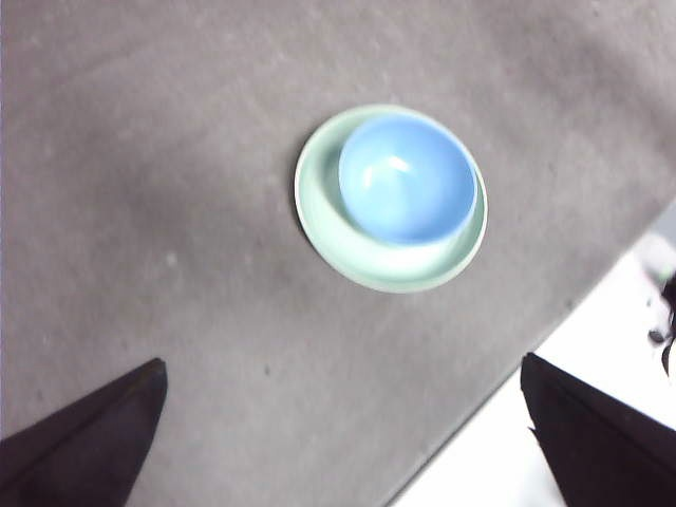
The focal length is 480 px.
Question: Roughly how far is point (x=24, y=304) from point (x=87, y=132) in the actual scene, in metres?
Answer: 0.171 metres

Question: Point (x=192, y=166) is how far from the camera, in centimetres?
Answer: 47.6 centimetres

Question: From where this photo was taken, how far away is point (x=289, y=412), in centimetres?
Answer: 42.4 centimetres

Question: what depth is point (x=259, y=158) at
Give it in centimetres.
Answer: 49.2 centimetres

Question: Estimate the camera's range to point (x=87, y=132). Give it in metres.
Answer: 0.466 metres

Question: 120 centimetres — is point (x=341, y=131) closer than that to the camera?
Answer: yes

